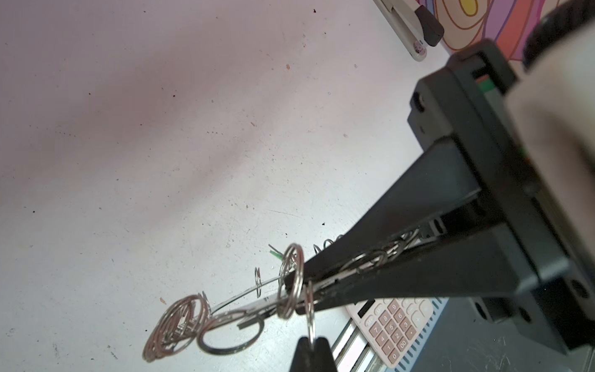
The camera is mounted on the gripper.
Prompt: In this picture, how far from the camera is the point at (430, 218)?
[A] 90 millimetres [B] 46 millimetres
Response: [A]

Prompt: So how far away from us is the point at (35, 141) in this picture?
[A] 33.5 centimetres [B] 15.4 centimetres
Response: [A]

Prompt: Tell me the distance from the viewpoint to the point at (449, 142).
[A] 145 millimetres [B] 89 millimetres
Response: [B]

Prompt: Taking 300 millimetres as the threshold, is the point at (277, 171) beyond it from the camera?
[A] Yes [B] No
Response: [A]

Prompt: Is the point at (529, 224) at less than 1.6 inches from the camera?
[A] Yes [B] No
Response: [B]

